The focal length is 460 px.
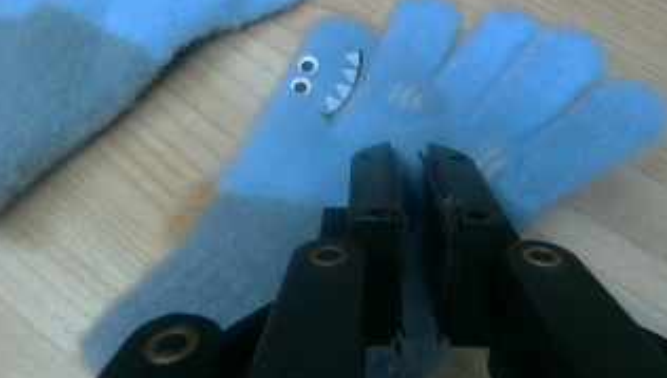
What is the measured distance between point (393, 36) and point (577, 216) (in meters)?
0.064

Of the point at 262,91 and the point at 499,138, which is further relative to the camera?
the point at 262,91

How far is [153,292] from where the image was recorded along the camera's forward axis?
0.098 meters

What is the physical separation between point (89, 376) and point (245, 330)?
66mm

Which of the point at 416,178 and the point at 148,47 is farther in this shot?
the point at 148,47

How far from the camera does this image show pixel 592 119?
0.100 meters

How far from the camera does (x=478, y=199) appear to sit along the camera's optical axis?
78 millimetres

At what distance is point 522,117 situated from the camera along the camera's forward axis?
10.2 centimetres

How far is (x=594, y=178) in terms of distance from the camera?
103 mm

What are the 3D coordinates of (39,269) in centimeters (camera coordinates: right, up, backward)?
(-7.3, -2.0, -11.9)

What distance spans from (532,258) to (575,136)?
4.2cm

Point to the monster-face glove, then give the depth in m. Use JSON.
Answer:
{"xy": [412, 110], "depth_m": 0.106}

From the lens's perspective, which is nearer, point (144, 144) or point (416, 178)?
point (416, 178)

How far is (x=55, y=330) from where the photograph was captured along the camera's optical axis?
0.114 m

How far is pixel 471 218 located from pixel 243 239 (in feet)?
0.151

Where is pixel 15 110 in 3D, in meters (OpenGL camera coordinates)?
(-0.078, 0.020, -0.117)

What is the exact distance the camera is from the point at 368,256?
75mm

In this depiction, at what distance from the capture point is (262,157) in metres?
0.102
